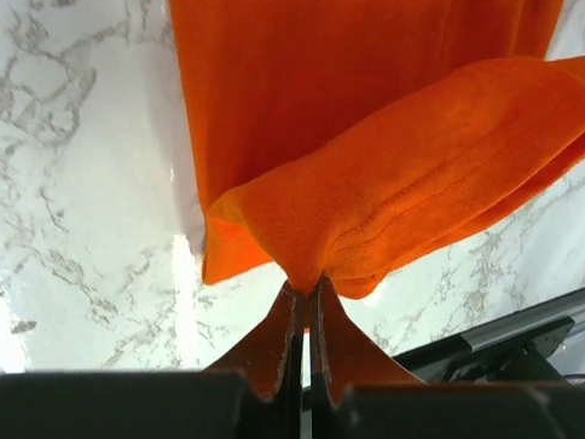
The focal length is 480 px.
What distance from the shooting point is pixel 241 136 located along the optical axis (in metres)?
0.21

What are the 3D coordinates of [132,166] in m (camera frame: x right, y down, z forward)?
(-0.066, -0.022, 0.199)

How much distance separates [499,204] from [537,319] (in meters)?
0.41

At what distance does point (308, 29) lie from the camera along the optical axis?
0.19 m

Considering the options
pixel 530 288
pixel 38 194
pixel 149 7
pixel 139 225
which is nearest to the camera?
pixel 149 7

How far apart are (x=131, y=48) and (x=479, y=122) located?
0.12m

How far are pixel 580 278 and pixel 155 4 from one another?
0.52 meters

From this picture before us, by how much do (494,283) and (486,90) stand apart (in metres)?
0.30

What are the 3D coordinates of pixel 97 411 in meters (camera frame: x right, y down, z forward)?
(-0.013, 0.013, 0.033)

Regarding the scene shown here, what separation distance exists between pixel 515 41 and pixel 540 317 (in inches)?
14.95

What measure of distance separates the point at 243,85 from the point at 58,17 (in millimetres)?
68

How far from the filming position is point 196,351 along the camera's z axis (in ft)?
0.95

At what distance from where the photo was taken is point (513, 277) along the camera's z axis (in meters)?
0.42

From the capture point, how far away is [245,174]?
0.22 metres

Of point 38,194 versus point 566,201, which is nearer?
point 38,194

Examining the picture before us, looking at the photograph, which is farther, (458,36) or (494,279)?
(494,279)

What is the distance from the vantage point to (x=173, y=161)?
0.675ft

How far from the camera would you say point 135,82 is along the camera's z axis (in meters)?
0.18

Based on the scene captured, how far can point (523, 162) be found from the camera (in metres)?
0.15

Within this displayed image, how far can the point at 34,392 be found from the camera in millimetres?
34

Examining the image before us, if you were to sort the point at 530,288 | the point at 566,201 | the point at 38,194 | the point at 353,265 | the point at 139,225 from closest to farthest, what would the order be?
the point at 353,265, the point at 38,194, the point at 139,225, the point at 566,201, the point at 530,288

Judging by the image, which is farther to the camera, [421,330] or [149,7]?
[421,330]

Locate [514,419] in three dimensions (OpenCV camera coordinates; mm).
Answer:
(15, 13, 31)
